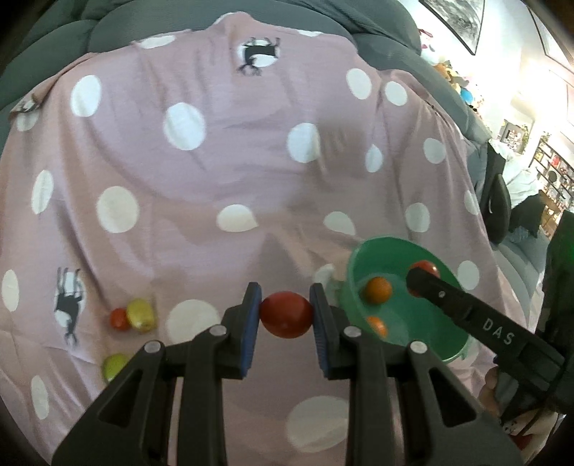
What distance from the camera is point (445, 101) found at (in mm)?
590

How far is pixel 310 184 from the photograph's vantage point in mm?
404

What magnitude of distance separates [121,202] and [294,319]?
29.4 centimetres

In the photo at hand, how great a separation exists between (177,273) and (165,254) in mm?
32

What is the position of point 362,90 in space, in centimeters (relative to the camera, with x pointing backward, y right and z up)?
(-34.2, 14.6, 28.1)

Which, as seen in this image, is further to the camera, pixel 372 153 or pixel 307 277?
pixel 372 153

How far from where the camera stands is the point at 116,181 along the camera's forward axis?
0.800 feet

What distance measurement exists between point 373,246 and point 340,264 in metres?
0.057

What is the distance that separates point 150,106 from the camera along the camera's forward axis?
0.748 feet

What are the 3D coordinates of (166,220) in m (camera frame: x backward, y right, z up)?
(-0.291, -0.177, 0.022)

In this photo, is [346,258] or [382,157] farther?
[382,157]

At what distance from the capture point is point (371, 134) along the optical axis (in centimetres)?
41.4

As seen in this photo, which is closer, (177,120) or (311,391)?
(311,391)

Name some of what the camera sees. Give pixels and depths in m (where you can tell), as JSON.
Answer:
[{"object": "yellow-green fruit", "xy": [142, 315], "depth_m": 0.202}, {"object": "green fruit", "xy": [114, 365]}, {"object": "pink dotted blanket", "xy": [215, 161], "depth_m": 0.308}, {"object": "small red fruit", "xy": [118, 318], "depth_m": 0.191}, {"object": "green bowl", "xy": [448, 346], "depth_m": 0.213}]

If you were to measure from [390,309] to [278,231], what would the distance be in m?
0.219

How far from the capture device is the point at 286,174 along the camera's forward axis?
0.372 meters

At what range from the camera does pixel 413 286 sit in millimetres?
146

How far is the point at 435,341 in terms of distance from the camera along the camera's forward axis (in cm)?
24.4
